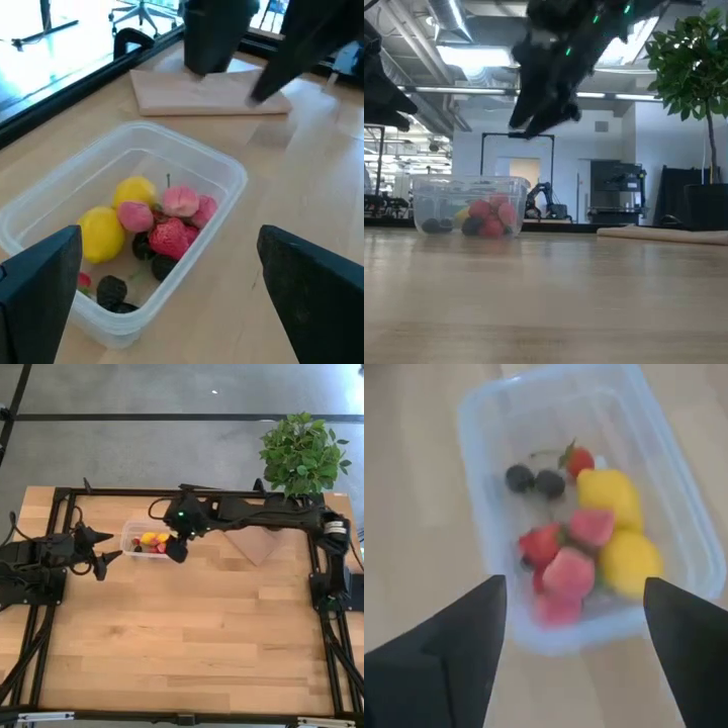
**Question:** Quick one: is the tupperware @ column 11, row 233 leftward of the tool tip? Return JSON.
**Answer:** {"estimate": true}

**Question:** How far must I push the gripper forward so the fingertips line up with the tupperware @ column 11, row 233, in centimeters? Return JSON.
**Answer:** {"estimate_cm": 9.7}

